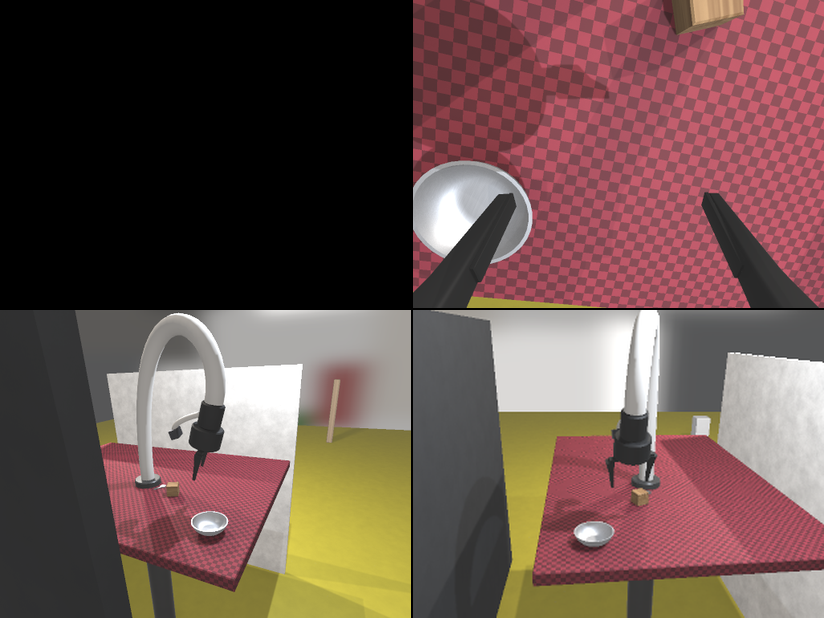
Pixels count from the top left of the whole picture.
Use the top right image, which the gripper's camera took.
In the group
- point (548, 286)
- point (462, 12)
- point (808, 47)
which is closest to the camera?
point (462, 12)

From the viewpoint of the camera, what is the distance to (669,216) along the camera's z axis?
0.773 feet

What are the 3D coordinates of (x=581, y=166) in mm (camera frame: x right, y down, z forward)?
(-32, 11, 213)

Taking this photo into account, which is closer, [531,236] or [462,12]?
[462,12]

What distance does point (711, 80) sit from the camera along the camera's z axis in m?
0.204

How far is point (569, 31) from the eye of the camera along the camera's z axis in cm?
18.3

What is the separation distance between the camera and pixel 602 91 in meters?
0.197

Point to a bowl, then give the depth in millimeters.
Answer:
(463, 202), 206 millimeters

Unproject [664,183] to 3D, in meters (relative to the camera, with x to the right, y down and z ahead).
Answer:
(0.042, 0.027, 0.225)

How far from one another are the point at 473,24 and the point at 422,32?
0.118ft

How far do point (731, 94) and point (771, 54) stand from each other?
45 millimetres

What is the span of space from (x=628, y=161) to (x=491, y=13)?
15.2 cm

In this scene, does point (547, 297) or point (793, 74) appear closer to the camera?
point (793, 74)

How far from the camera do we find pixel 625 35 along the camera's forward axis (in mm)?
188

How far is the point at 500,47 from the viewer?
18.1 centimetres

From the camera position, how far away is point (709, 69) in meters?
0.201

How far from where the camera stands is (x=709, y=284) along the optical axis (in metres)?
0.264

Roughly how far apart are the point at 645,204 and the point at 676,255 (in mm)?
69
